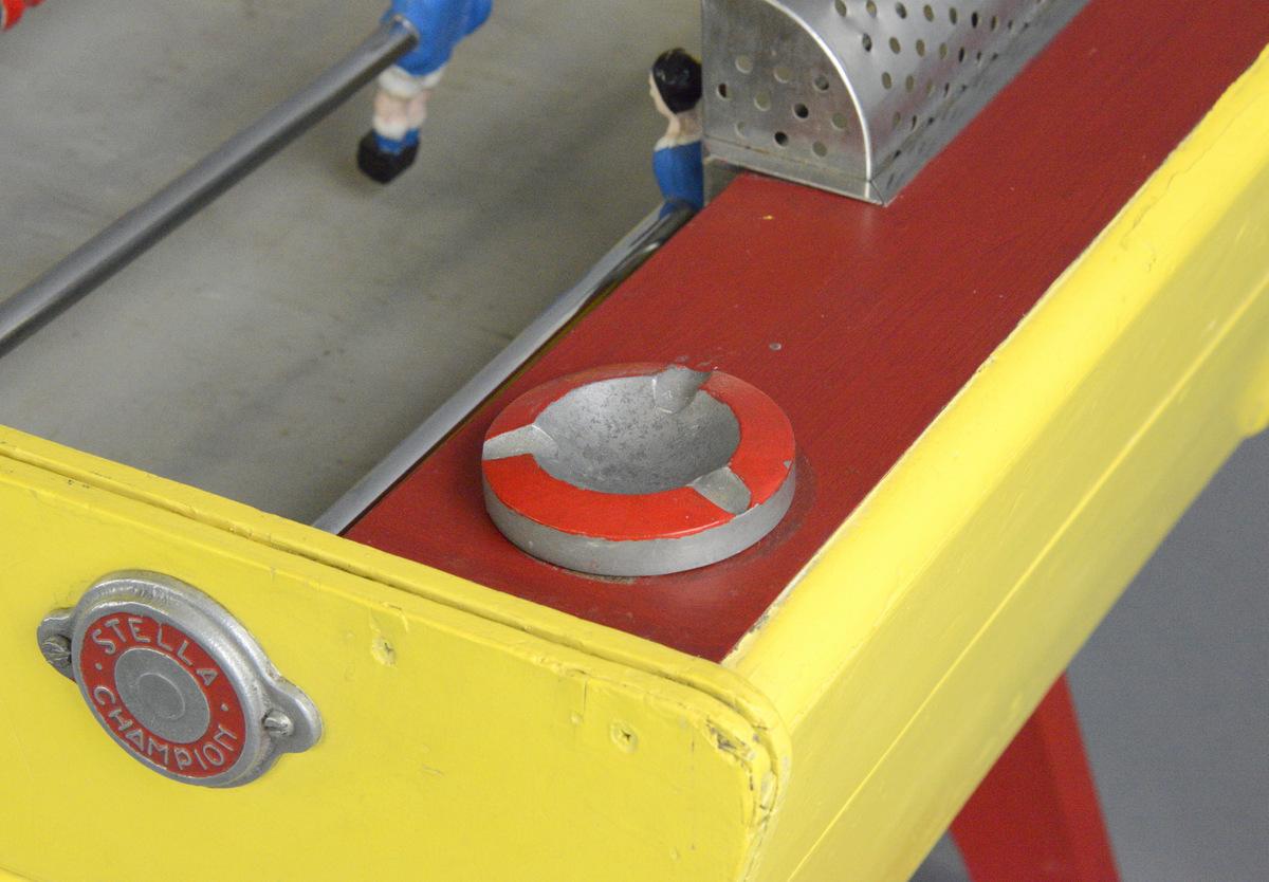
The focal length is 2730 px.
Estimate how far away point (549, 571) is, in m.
0.841
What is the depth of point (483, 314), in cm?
129.3
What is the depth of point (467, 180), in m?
1.429
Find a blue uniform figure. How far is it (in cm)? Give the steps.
Location: (679, 129)
Edges: (674, 50), (683, 201)
Apparent size = sqrt((683 - 674)^2 + (201 - 50)^2) = 151 px
Real size: about 6.2 cm
Depth = focal length * real size / apparent size = 2730 * 6.2 / 151 = 112.1 cm
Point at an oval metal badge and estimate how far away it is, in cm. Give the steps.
Location: (178, 679)
Edges: (58, 610), (299, 750)
Apparent size = sqrt((299 - 58)^2 + (750 - 610)^2) = 279 px
Real size: about 8.3 cm
Depth = focal length * real size / apparent size = 2730 * 8.3 / 279 = 81.2 cm
